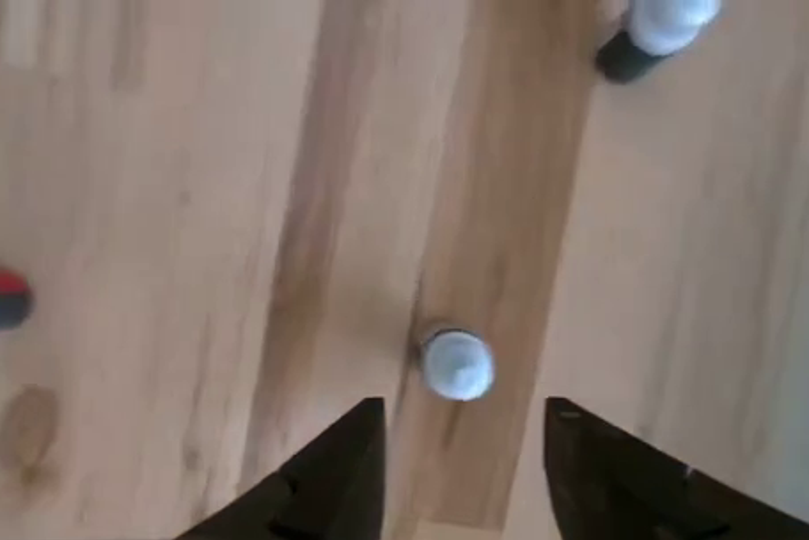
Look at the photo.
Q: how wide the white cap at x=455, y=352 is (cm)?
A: To grasp the white cap at x=455, y=352, the gripper must open about 1.8 cm.
